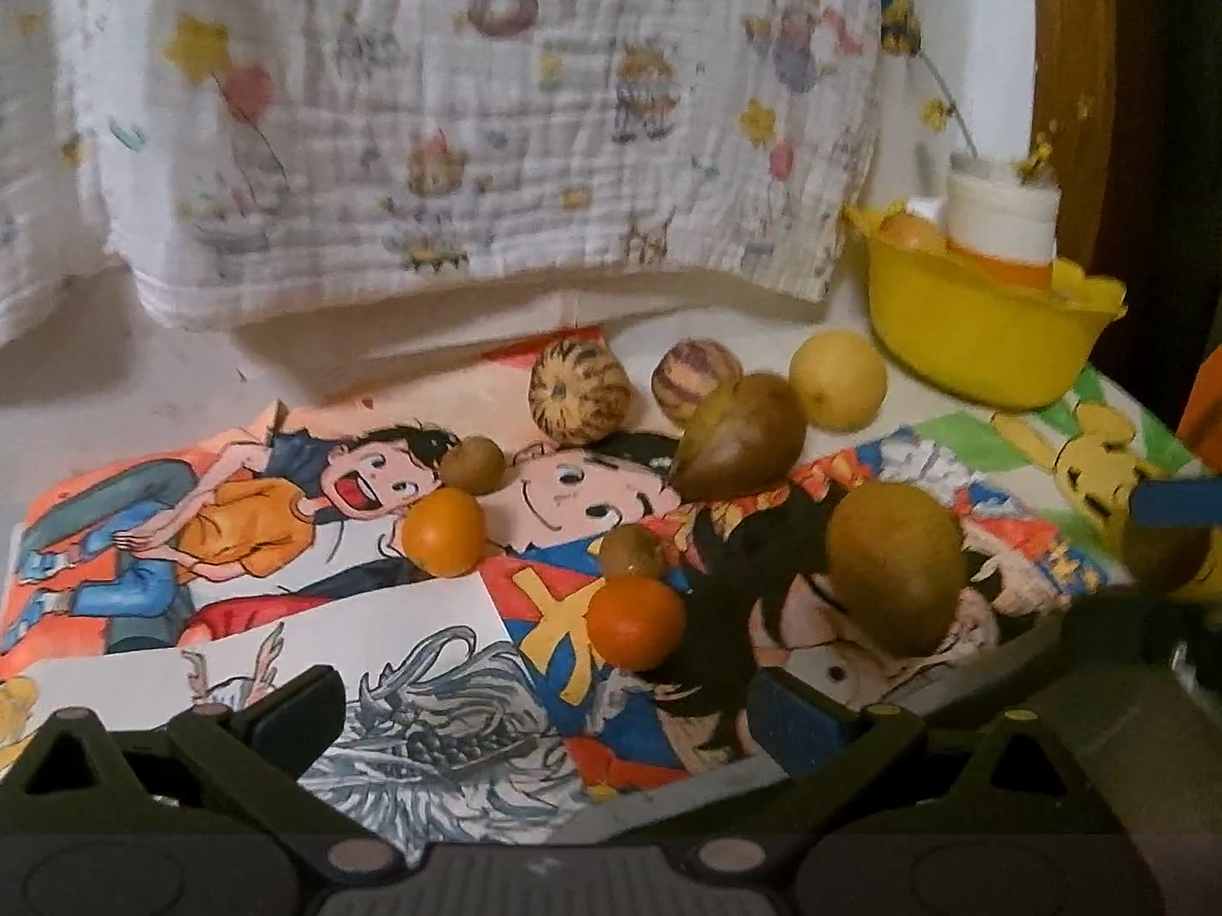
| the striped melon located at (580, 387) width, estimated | 4.9cm |
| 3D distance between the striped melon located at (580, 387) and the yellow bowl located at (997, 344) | 26.0cm |
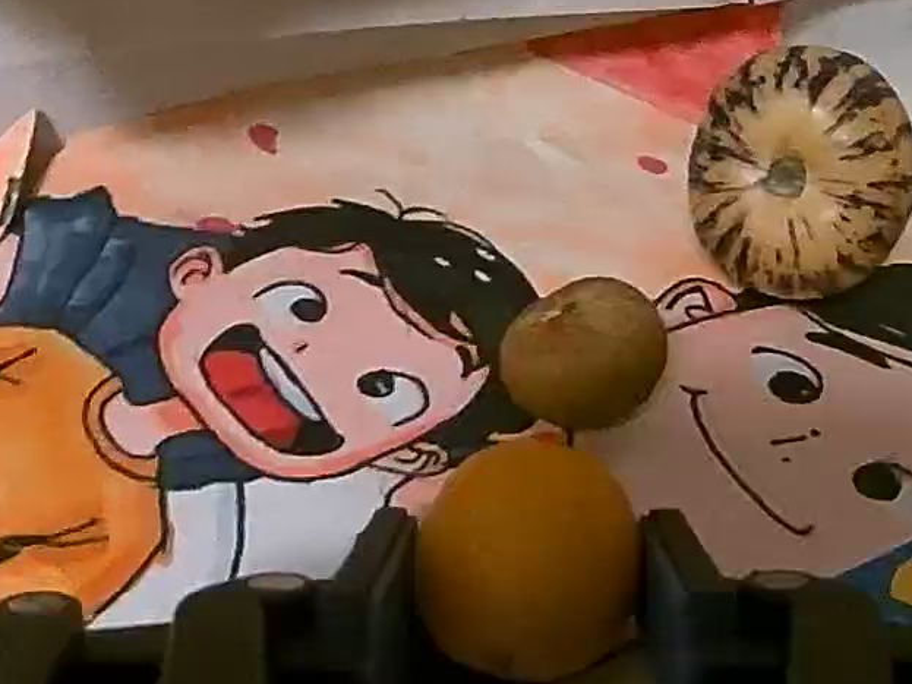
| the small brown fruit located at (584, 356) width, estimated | 2.9cm |
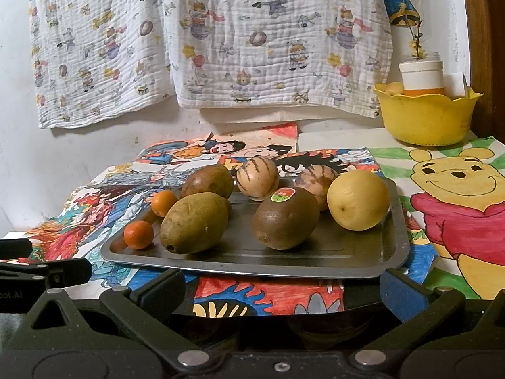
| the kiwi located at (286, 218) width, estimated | 5.9cm |
